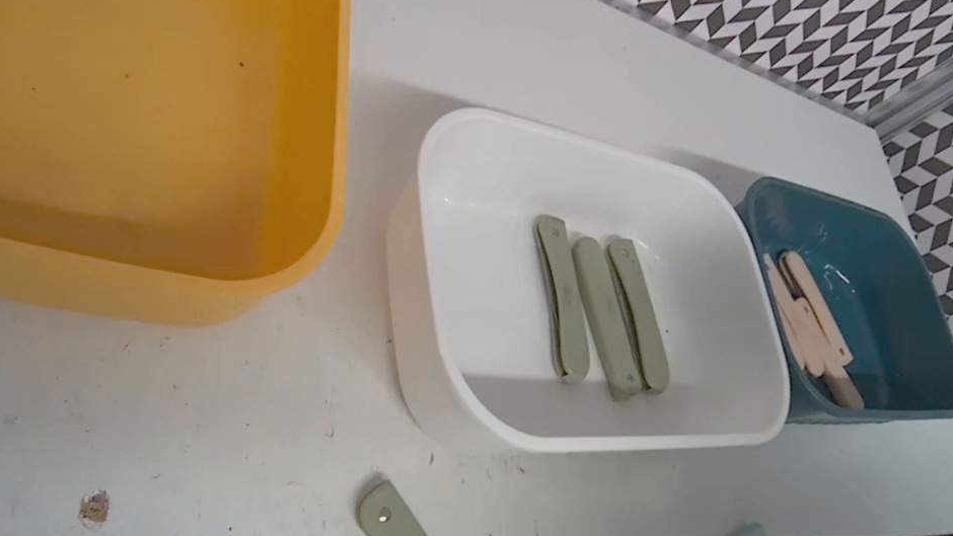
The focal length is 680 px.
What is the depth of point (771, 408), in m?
0.408
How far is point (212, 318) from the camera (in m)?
0.288
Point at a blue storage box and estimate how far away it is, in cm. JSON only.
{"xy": [860, 252], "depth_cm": 60.2}
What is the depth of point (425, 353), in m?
0.311
